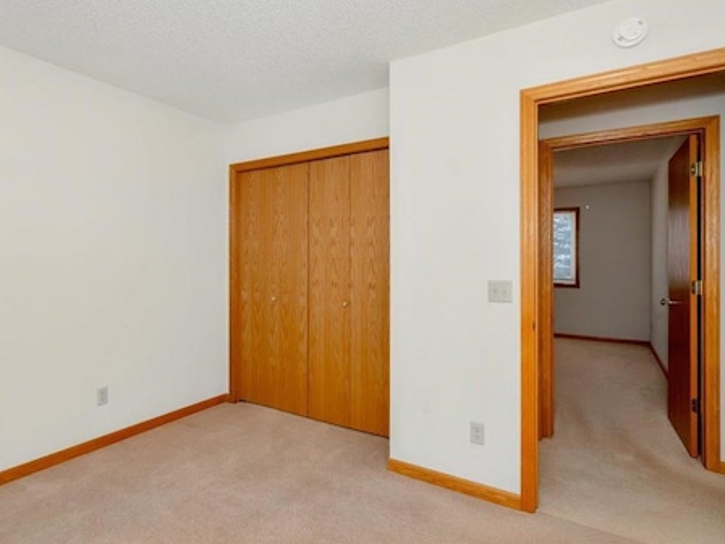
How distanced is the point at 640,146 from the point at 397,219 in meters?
3.31

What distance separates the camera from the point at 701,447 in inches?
114

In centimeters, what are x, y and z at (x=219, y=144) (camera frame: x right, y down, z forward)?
(-126, -111, 373)

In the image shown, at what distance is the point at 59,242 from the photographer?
8.37 feet

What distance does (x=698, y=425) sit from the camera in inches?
115

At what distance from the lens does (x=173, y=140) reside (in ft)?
10.8

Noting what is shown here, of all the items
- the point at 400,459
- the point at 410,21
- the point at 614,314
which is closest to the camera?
the point at 410,21

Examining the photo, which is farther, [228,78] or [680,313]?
[680,313]

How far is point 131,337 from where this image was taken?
301 cm

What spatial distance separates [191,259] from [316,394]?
1461 millimetres

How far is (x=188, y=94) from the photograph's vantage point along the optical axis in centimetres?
302

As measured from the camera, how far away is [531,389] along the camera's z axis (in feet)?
7.43

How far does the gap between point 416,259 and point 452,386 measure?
0.71 m

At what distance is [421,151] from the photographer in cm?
251

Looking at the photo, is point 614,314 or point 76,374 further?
point 614,314

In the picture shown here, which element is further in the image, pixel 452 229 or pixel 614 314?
pixel 614 314

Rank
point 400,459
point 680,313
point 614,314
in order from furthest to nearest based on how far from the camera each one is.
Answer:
point 614,314, point 680,313, point 400,459

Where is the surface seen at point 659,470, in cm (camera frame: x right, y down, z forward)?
(170, 114, 275)

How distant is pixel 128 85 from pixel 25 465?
243 cm

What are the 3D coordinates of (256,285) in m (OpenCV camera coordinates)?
(-0.92, 0.11, 3.71)

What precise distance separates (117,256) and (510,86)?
8.64ft

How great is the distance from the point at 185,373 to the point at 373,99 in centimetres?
252

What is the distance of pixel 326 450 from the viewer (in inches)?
113
